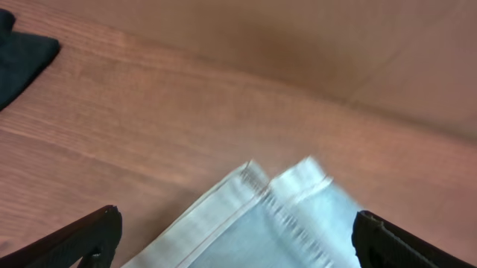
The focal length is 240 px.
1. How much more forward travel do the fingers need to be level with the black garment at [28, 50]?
211 mm
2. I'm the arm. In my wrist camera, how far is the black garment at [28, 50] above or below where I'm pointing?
39 mm up
